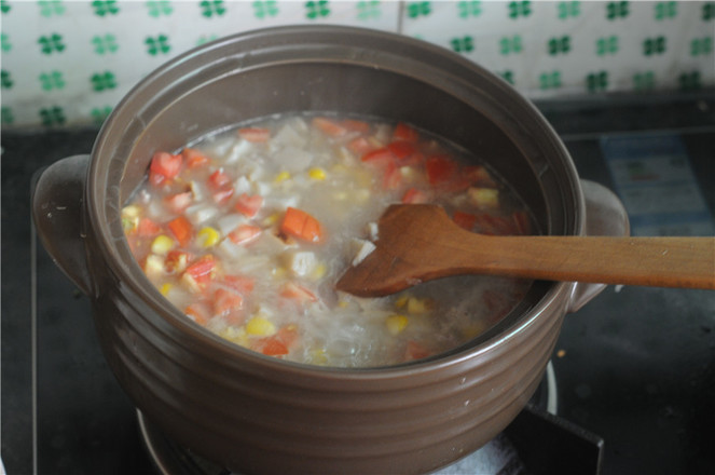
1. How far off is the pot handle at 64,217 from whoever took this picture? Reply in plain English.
Looking through the camera, the pot handle at 64,217 is about 0.607 m away.
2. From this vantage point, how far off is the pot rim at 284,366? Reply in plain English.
The z-distance from the camera to the pot rim at 284,366 is 0.527 m.
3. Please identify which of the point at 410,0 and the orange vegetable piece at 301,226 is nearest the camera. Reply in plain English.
From the camera's viewpoint, the closer of the point at 410,0 and the orange vegetable piece at 301,226 is the orange vegetable piece at 301,226.
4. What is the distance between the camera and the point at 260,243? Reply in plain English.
From where the picture was taken, the point at 260,243 is about 0.668 m away.
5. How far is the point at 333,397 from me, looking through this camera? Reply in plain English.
The camera sees the point at 333,397 at a depth of 0.531 m.
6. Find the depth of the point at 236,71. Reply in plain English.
The distance between the camera and the point at 236,71 comes out to 0.676 m.
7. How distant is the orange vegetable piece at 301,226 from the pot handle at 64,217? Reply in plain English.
Taking depth into account, the pot handle at 64,217 and the orange vegetable piece at 301,226 are 0.126 m apart.
